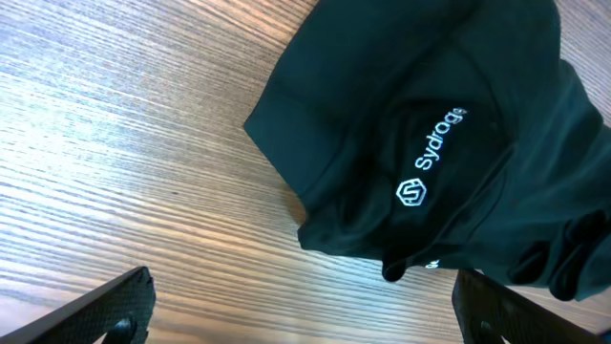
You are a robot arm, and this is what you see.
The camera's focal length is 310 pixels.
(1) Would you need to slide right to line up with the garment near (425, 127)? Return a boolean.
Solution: True
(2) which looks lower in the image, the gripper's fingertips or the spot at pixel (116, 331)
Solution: In the image, the spot at pixel (116, 331) appears lower than the gripper's fingertips.
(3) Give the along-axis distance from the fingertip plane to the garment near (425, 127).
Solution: Estimated 3.7 inches.
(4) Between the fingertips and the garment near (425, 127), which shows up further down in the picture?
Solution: In the picture, the fingertips appear further down.
